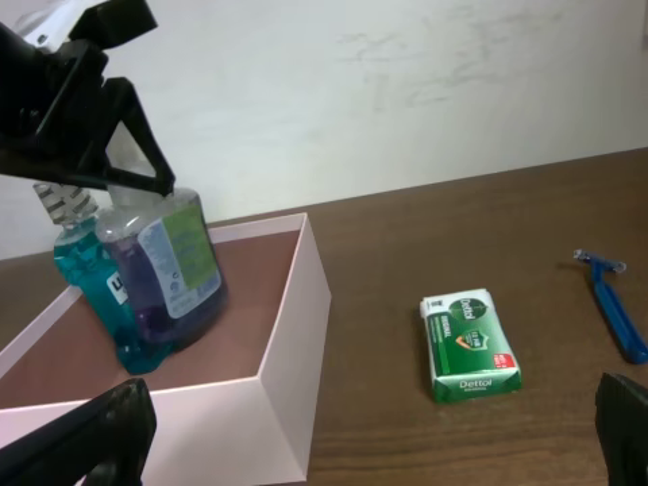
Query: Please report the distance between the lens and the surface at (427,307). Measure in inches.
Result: 13.3in
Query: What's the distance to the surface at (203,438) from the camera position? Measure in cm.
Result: 24.7cm
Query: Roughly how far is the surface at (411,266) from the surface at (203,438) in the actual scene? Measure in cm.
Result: 26.4cm
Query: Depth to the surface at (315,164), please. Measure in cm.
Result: 62.1cm
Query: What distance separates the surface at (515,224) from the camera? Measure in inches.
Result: 18.4in
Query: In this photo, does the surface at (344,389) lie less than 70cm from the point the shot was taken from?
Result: Yep
